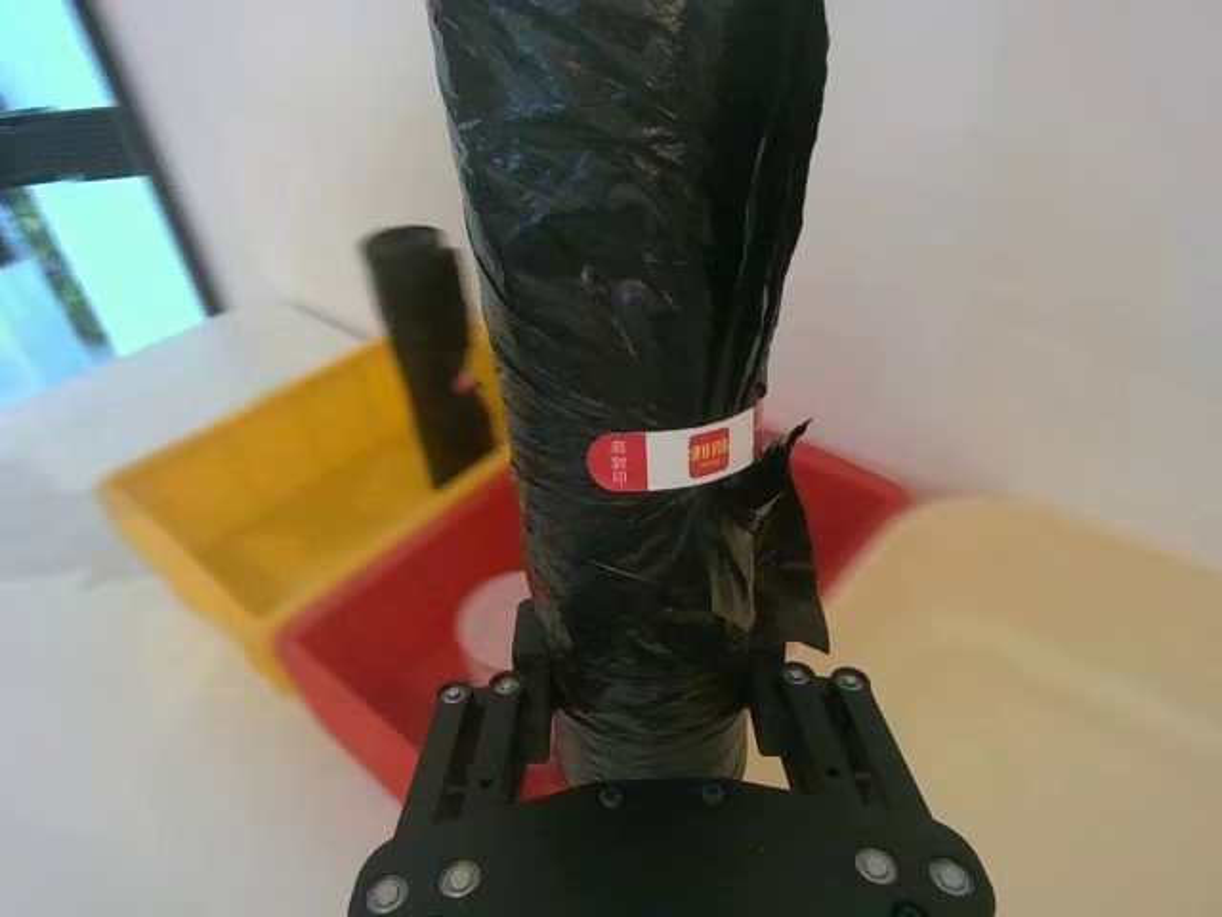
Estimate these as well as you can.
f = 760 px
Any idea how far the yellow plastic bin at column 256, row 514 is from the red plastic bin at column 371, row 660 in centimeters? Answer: 18.2 centimetres
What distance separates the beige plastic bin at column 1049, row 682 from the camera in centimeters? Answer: 34.4 centimetres
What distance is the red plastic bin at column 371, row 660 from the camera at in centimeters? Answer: 35.0 centimetres
